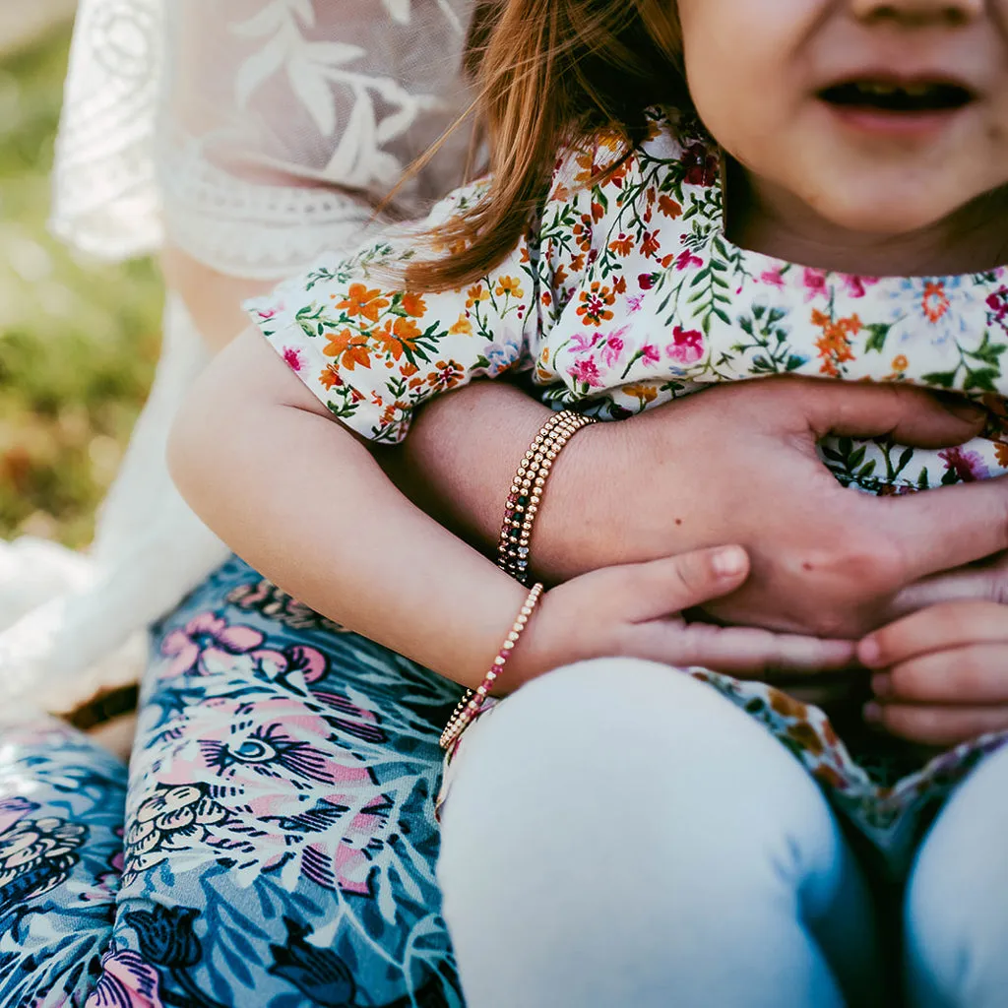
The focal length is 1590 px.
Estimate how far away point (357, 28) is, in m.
0.57
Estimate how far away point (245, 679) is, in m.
0.51
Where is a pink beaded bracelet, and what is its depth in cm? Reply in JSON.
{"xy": [491, 675], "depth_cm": 45.1}
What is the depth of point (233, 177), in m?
0.58
